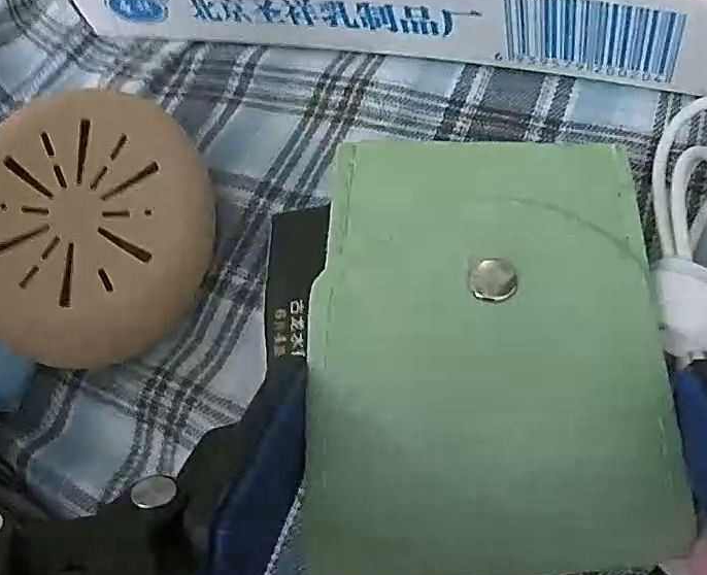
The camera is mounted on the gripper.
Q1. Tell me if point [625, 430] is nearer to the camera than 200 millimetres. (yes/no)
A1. Yes.

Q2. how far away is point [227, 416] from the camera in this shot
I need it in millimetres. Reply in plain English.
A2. About 157 millimetres from the camera.

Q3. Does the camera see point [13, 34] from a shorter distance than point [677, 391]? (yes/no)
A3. No.

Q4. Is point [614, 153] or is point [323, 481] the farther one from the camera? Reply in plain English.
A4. Point [614, 153] is farther.

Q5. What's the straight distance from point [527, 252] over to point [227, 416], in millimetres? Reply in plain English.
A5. approx 85 millimetres

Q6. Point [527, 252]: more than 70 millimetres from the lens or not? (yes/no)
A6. Yes.

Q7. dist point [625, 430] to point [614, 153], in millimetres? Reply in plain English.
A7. Around 65 millimetres.

